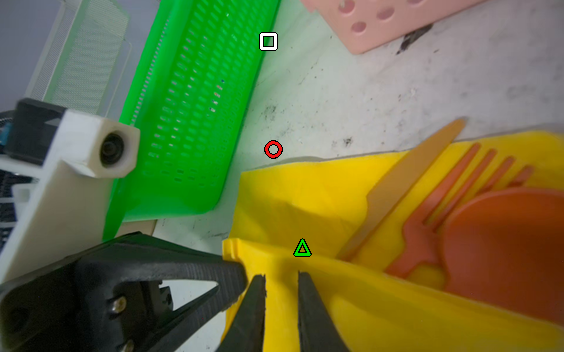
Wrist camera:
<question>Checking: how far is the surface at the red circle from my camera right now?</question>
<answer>184 millimeters</answer>
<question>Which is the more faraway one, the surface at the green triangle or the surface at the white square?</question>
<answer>the surface at the white square</answer>
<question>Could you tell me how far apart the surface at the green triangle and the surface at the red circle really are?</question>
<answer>87 millimeters</answer>
